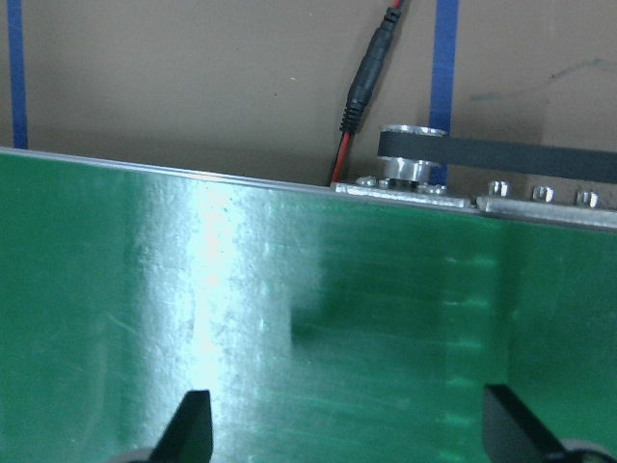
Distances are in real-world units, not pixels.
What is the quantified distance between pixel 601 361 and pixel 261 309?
123 mm

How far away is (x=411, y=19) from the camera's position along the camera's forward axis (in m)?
0.21

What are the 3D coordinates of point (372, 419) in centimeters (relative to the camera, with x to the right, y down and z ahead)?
(2.3, 7.4, 17.4)

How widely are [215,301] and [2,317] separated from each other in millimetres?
110

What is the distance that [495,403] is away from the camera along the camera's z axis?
0.442 feet

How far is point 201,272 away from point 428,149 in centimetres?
10.2

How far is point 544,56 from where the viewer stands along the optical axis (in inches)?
7.99

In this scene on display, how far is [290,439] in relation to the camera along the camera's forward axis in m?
0.18

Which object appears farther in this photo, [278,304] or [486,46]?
[486,46]

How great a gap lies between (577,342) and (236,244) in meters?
0.13

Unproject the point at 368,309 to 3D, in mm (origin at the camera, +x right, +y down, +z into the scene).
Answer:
(21, 30, 168)

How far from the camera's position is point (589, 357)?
0.15 metres

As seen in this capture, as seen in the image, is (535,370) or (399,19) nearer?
(535,370)

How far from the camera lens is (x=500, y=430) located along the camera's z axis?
0.428ft

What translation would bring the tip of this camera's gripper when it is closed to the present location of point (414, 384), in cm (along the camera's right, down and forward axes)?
(2.7, -0.1, 1.0)

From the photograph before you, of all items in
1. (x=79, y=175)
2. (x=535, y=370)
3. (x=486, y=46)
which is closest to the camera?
(x=535, y=370)

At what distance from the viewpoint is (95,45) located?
25.0 centimetres

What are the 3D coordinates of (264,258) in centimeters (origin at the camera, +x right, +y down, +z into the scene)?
(-1.9, 1.2, 17.2)

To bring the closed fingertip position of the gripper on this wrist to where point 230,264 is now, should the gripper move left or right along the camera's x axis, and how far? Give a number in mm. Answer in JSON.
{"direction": "left", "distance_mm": 44}

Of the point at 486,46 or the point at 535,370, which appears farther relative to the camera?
the point at 486,46

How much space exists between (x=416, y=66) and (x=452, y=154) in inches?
2.70

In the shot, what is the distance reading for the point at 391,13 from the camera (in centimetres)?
20.8

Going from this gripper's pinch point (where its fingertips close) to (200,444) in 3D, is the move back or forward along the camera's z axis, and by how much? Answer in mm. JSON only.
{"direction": "back", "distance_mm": 29}

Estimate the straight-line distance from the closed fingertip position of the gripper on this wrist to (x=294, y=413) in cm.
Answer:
3.1

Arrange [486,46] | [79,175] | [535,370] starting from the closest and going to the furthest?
[535,370] < [79,175] < [486,46]

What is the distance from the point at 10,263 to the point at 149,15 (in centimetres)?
14.6

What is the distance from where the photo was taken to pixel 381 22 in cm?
21.6
